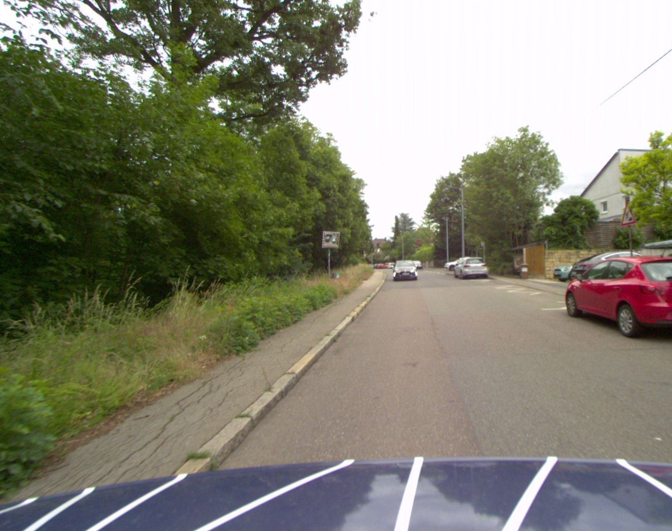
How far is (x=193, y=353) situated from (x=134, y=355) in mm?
692

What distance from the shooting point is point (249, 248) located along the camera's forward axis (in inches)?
550

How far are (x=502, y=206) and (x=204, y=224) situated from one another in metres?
20.9

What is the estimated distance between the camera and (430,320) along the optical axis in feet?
33.2

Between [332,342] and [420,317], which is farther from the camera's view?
[420,317]

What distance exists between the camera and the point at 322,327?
9679mm

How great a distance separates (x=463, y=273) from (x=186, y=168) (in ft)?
62.5

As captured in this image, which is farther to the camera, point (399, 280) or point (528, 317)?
point (399, 280)

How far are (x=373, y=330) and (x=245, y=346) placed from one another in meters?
3.09

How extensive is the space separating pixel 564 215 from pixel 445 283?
859 centimetres

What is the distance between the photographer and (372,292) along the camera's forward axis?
712 inches

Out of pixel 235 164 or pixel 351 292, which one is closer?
pixel 235 164

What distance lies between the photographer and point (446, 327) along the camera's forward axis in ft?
28.7

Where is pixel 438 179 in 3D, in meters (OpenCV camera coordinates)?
(16.84, -13.88, 61.62)

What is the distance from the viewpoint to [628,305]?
5.85 metres

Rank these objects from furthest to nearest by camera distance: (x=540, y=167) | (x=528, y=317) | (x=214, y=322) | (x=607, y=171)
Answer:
(x=607, y=171) → (x=540, y=167) → (x=528, y=317) → (x=214, y=322)

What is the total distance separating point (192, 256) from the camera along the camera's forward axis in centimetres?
1298

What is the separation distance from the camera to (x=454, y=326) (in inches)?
353

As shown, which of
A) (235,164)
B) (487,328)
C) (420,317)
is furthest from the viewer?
(235,164)

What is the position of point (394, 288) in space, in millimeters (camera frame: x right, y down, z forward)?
(3288, 1248, 20994)

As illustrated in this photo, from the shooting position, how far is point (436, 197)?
60.9 metres

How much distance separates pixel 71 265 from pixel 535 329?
9539 millimetres

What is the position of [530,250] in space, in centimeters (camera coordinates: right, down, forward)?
(1190, -89, 2218)
